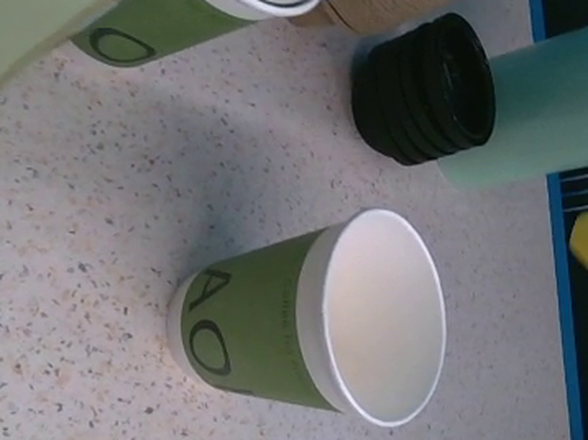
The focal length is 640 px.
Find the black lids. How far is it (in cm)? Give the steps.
Pixel: (422, 87)
Endpoints: (402, 35), (443, 157)
Apparent span = sqrt((443 - 402)**2 + (157 - 35)**2) = 129 px
Physical span ~ 8.5 cm
Depth = focal length * physical span / apparent span = 640 * 8.5 / 129 = 42.2 cm
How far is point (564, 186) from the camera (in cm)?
76.4
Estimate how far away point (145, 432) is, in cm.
29.8
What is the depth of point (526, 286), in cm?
63.8
